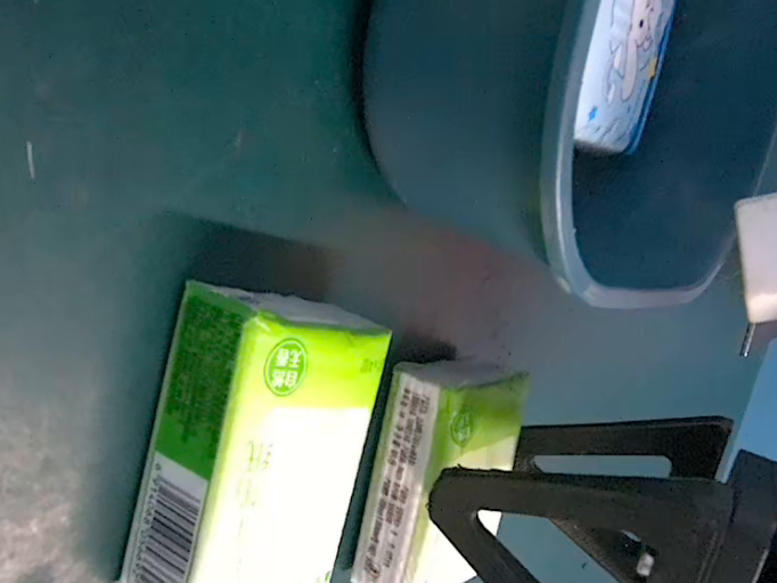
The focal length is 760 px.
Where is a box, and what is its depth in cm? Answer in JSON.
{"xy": [272, 373], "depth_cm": 16.5}
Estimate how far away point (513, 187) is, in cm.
16.6
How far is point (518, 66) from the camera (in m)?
0.157
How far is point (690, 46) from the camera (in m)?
0.268
